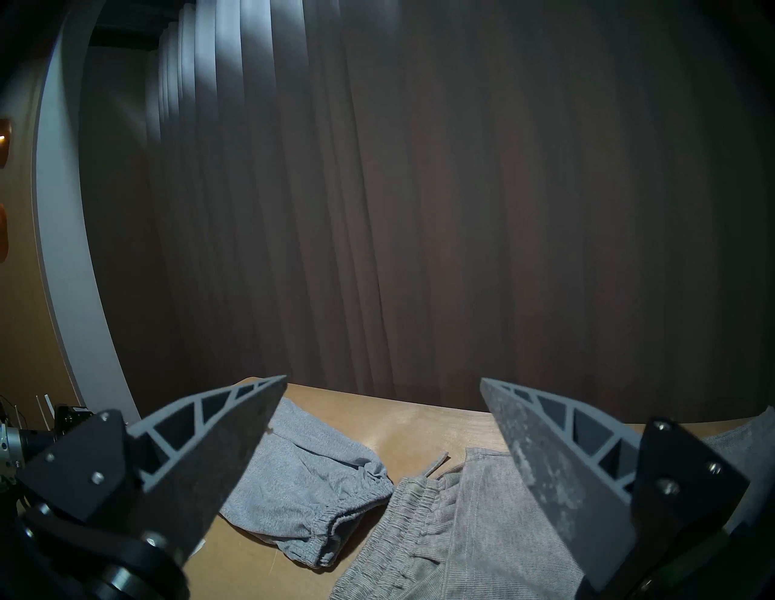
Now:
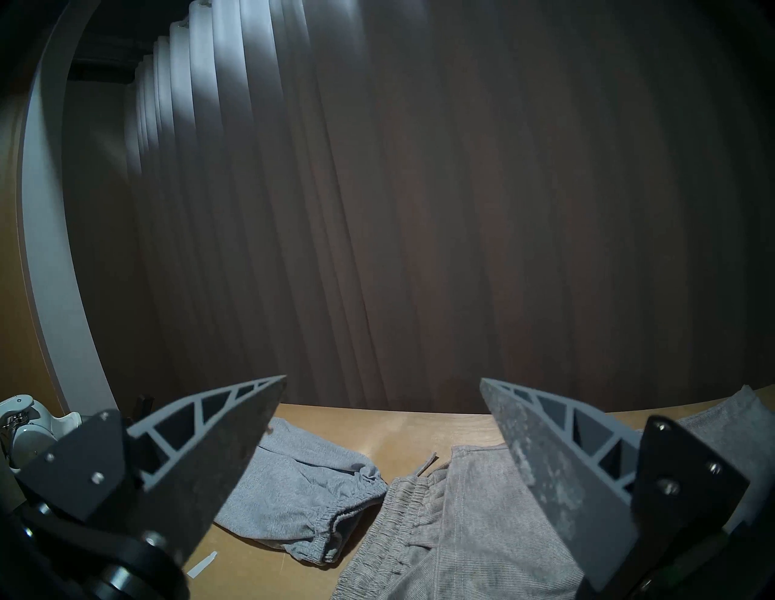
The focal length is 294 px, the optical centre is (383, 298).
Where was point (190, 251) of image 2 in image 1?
[205, 221]
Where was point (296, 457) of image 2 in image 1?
[298, 442]
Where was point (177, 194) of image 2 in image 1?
[195, 162]
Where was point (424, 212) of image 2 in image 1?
[449, 193]
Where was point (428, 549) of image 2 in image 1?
[435, 564]
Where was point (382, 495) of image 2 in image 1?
[387, 496]
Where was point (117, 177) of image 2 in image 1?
[136, 143]
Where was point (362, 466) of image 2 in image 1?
[368, 461]
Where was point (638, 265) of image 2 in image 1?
[670, 268]
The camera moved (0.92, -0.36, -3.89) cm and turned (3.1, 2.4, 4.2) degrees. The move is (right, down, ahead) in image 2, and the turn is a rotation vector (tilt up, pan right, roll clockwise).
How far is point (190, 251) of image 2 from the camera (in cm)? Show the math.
In image 1: (205, 221)
Lens distortion: too large to triangulate
Depth by eye ~ 157.4 cm
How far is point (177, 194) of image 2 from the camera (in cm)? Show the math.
In image 1: (195, 162)
Lens distortion: too large to triangulate
Depth by eye ~ 153.7 cm
